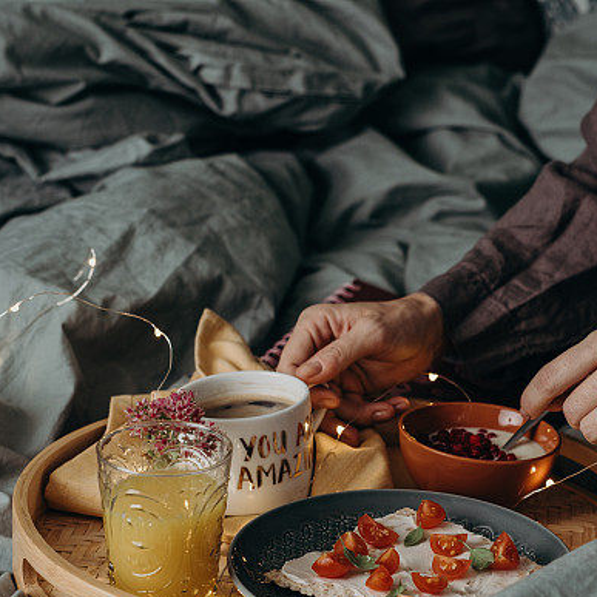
Prompt: Estimate how far from the lens the dark ceramic plate at column 343, row 517 is.
1: 47.6 cm 2: 9.9 cm 3: 104.6 cm 4: 21.7 cm
Response: 3: 104.6 cm

Prompt: What would a ruler say the orange ceramic bowl at column 474, row 469 is, lengthwise?
1: 4.7 cm 2: 10.2 cm
Response: 2: 10.2 cm

Prompt: Give me the depth of the orange ceramic bowl at column 474, row 469.
1: 215.2 cm 2: 305.8 cm 3: 151.4 cm 4: 106.6 cm
Response: 4: 106.6 cm

Prompt: From where the camera stands, is the yellow drink in jar at column 165, row 511 or the mustard yellow napkin at column 216, row 361 closer?
1: the yellow drink in jar 2: the mustard yellow napkin
Response: 1: the yellow drink in jar

